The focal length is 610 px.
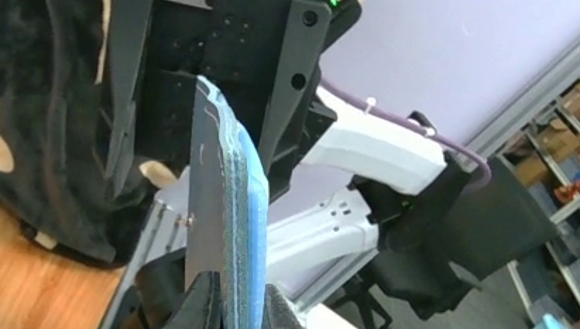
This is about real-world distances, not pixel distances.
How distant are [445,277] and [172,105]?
7.764ft

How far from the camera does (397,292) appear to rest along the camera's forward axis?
7.945ft

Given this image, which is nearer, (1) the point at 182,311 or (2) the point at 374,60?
(1) the point at 182,311

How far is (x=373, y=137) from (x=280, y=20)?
231 mm

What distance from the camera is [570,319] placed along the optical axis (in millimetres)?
4623

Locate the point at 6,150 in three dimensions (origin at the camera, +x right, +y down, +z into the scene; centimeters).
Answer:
(-31.0, -1.6, 64.5)

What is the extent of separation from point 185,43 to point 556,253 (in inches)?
210.17

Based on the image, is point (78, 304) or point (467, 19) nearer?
point (78, 304)

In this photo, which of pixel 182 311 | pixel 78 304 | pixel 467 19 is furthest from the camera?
pixel 467 19

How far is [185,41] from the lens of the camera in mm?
331

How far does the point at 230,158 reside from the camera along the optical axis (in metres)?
0.117

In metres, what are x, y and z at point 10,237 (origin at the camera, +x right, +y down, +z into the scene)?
(-0.327, 0.085, 0.684)

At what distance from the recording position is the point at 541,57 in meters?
0.828

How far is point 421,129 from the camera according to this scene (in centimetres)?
60.4

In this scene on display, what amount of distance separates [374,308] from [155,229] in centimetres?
218.7

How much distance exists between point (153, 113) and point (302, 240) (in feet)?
1.053

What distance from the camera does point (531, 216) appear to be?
266.6cm

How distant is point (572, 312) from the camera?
4702 millimetres

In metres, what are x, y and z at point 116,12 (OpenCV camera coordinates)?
(-0.085, -0.074, 0.299)

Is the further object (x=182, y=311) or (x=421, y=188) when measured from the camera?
(x=421, y=188)

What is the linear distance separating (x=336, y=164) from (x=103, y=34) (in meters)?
0.268

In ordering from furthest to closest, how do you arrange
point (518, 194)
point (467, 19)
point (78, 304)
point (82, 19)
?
1. point (518, 194)
2. point (467, 19)
3. point (78, 304)
4. point (82, 19)

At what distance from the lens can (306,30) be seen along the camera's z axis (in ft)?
1.020
